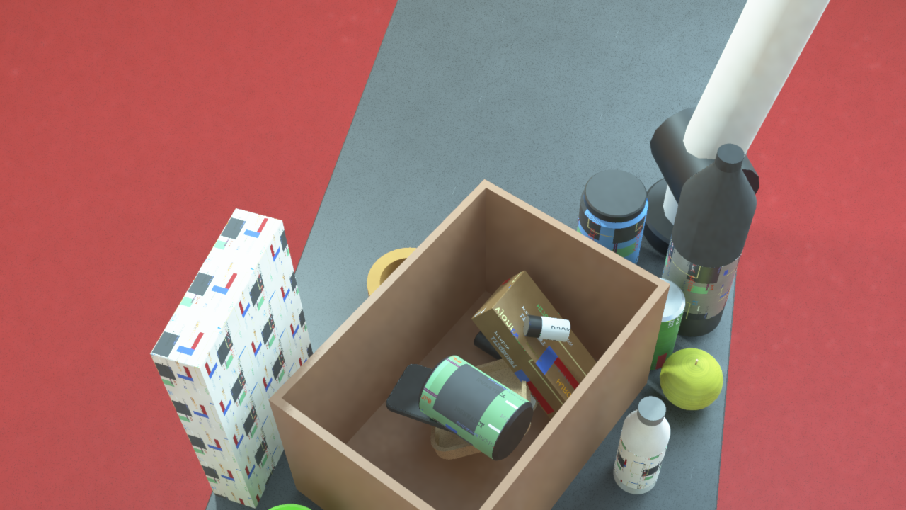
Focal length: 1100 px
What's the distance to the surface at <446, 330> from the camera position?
Around 5 feet.
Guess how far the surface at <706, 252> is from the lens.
4 feet or so.
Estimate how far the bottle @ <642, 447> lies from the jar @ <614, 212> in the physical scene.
1 foot
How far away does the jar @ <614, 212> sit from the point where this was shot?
5 feet, roughly.
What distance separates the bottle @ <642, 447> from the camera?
Somewhere near 4 feet.
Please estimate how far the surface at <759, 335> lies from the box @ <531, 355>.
~4 feet
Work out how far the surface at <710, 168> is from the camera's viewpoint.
I'd say 4 feet.
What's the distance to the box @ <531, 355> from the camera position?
Roughly 4 feet from the viewpoint.
